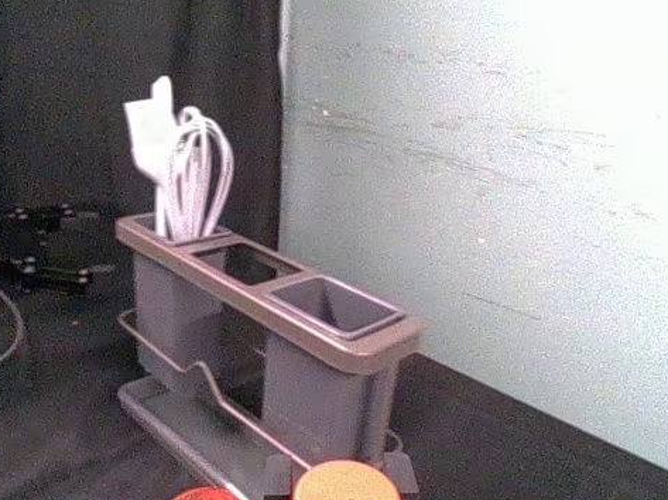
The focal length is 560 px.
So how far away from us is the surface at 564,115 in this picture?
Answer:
around 29.3 in
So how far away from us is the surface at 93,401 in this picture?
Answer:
around 17.5 in
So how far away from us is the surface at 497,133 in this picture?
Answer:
around 31.6 in
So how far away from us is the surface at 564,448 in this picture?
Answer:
around 18.7 in
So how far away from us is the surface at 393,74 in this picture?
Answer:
around 34.9 in
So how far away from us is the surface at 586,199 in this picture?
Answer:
around 29.5 in
